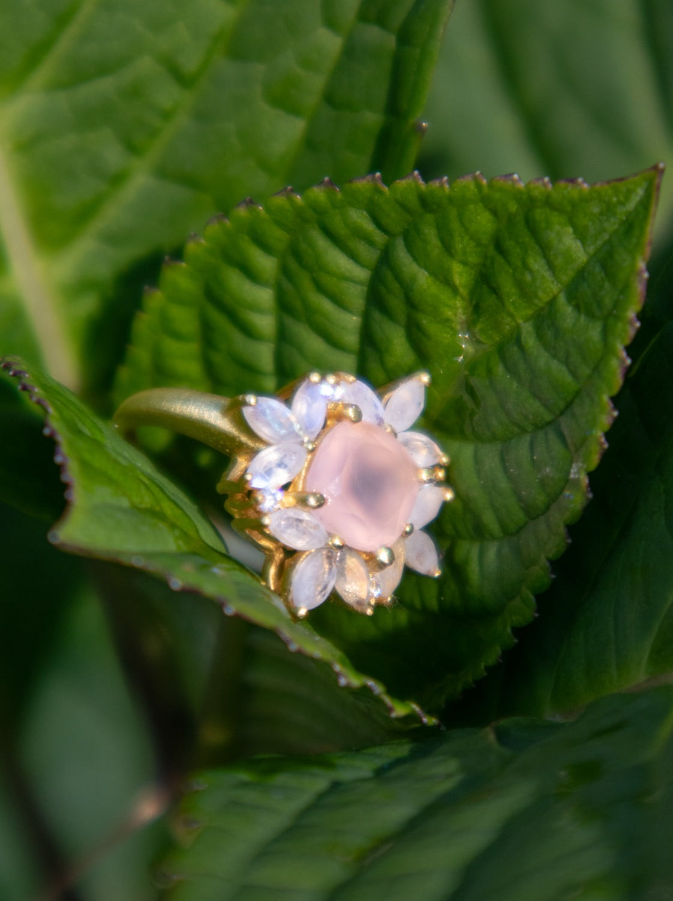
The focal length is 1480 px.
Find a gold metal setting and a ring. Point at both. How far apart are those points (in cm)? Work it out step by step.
Gold metal setting: at (292, 491), depth ≈ 10.9 cm
Ring: at (321, 480), depth ≈ 10.9 cm
Difference in the image plane ≈ 0.2 cm
Depth difference = 10.9 − 10.9 = 0.0 cm
Total distance = √(difference in the image plane² + depth difference²) = √(0.2² + 0.0²) = 0.2 cm
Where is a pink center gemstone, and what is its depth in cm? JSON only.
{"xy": [363, 485], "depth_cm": 10.8}
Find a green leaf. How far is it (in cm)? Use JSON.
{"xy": [456, 322], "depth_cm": 10.2}
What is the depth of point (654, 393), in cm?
11.0
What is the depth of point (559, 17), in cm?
14.3
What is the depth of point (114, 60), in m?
0.112
